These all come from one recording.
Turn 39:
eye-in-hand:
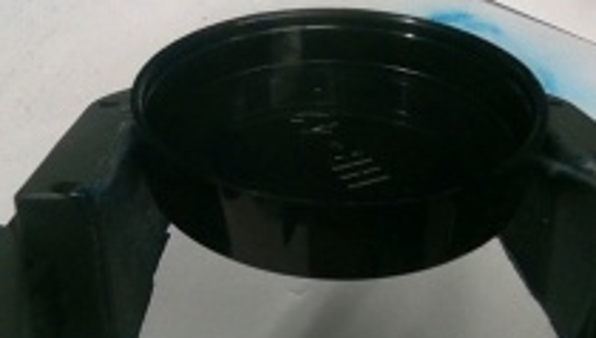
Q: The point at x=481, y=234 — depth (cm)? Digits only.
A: 7.4
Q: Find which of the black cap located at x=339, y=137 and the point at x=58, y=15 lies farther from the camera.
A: point at x=58, y=15
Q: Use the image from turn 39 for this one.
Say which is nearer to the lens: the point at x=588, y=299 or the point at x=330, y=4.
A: point at x=588, y=299
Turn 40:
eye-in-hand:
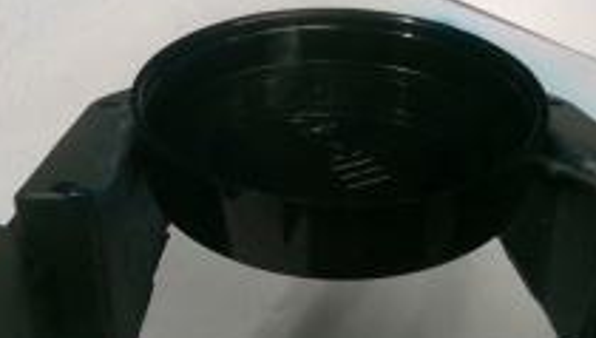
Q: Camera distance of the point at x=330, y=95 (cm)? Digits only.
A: 9.2
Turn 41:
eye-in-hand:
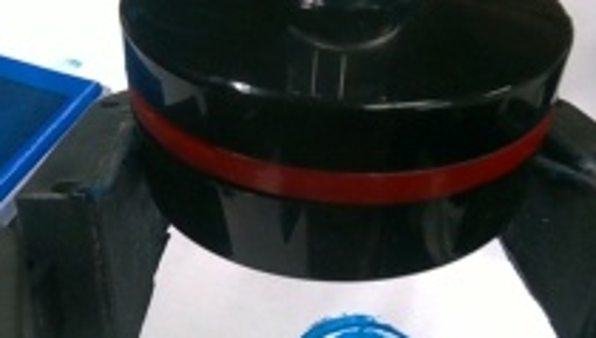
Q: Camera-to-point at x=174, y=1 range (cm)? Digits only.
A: 8.1
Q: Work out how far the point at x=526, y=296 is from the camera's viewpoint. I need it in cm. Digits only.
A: 17.5
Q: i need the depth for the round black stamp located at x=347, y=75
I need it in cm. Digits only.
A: 6.8
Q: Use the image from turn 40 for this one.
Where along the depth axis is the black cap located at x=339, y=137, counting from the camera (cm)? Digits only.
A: 8.9
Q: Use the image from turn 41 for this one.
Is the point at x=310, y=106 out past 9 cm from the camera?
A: no
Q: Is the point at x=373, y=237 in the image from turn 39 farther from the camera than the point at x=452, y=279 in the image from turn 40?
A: no
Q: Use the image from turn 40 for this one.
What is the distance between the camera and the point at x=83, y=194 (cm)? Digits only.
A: 6.6
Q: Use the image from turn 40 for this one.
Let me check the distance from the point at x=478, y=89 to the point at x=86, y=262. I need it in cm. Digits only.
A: 5.6
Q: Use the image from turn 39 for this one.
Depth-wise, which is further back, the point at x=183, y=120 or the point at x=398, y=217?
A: point at x=183, y=120
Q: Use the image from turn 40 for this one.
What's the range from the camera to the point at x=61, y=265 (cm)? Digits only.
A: 6.8
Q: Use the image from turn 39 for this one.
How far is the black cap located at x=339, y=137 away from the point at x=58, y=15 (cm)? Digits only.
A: 12.5
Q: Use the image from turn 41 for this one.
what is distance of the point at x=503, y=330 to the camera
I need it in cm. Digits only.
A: 16.8
